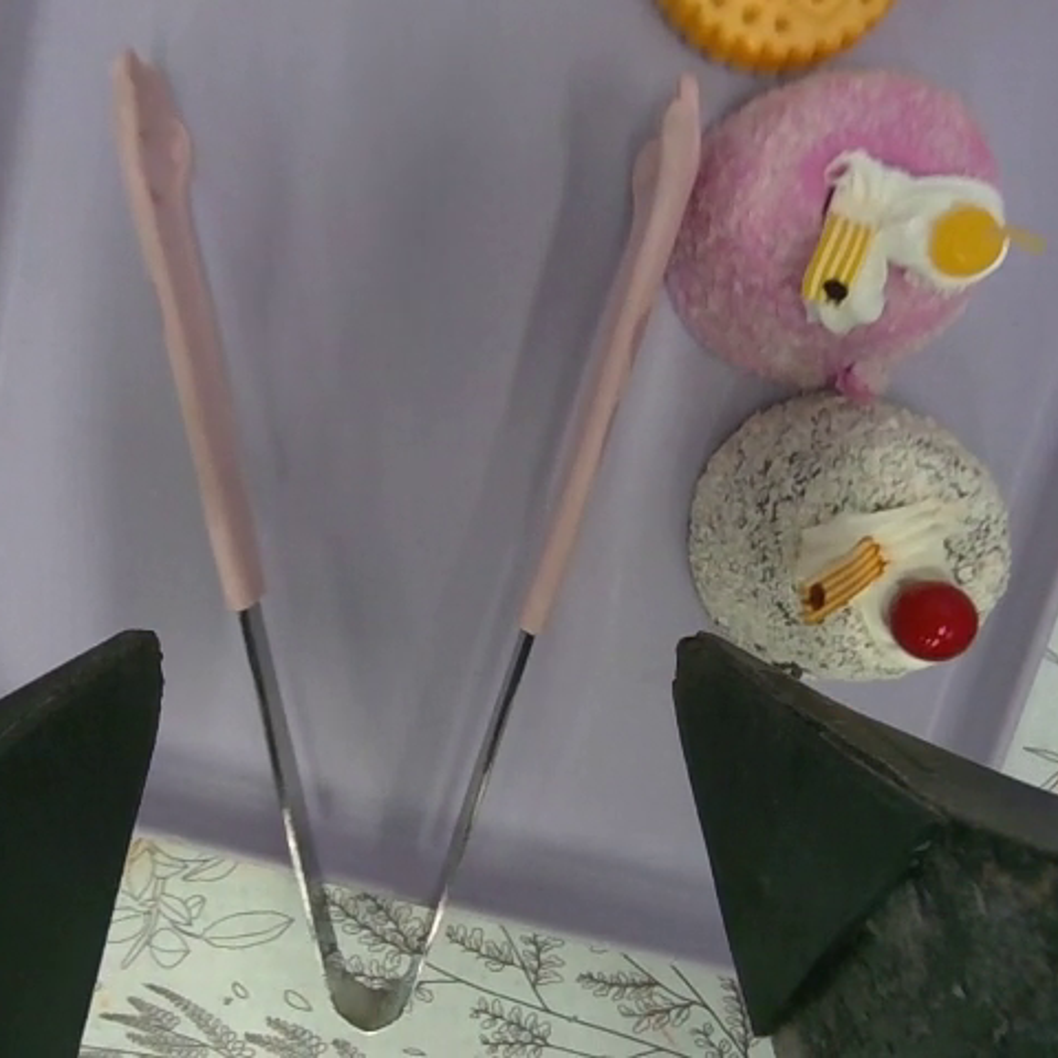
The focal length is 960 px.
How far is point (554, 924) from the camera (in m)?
0.199
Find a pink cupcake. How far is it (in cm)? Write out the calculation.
Position in the image: (862, 120)
Endpoints: (696, 187), (993, 270)
Size in the image = √((993 − 696)² + (270 − 187)²) = 308 px
Physical size ≈ 4.9 cm
Depth = focal length × physical size ÷ size in the image = 960 × 4.9 ÷ 308 = 15.3 cm
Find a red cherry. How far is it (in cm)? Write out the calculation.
Position in the image: (935, 622)
Endpoints: (915, 656), (950, 585)
Size in the image = √((950 − 915)² + (656 − 585)²) = 79 px
Physical size ≈ 1.3 cm
Depth = focal length × physical size ÷ size in the image = 960 × 1.3 ÷ 79 = 15.8 cm
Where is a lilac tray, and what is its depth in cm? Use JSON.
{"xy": [422, 131], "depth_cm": 18.1}
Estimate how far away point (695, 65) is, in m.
0.177
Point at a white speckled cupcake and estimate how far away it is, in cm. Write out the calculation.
Position in the image: (849, 516)
Endpoints: (849, 402), (849, 677)
Size in the image = 677 − 402 = 275 px
Physical size ≈ 4.9 cm
Depth = focal length × physical size ÷ size in the image = 960 × 4.9 ÷ 275 = 17.1 cm
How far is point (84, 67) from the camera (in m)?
0.181
